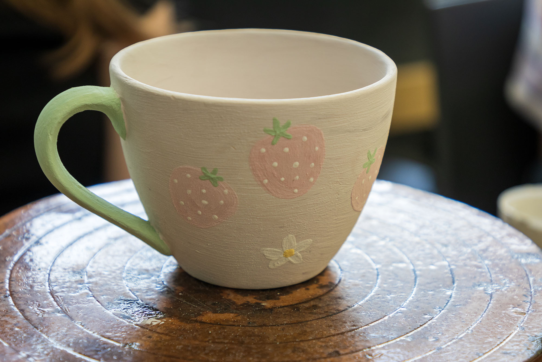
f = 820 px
### Based on this photo, what's the distance between the unglazed clay mug at 240,148 and the mug handle at 60,172?
(A) 7cm
(B) 10cm
A

### Based on this photo, what's the distance between the point at 281,262 and the point at 319,157?
(A) 9cm
(B) 2cm
(C) 5cm
(D) 1cm
C

### Based on this photo, what's the distance between the point at 322,150 and the point at 92,294?
(A) 18cm
(B) 5cm
(C) 3cm
(D) 10cm
D

### please estimate depth for the unglazed clay mug at 240,148
(A) 27cm
(B) 16cm
(C) 44cm
A

### What's the camera depth reading for the mug handle at 60,172?
(A) 29cm
(B) 4cm
(C) 8cm
(D) 15cm
A

### Checking: how far is the point at 319,157 from my camera right now?
(A) 27cm
(B) 19cm
A

### Find the depth of the point at 322,150.
(A) 19cm
(B) 27cm
B

### How far off is the point at 92,294 from whoever took this picture?
(A) 29cm
(B) 14cm
A

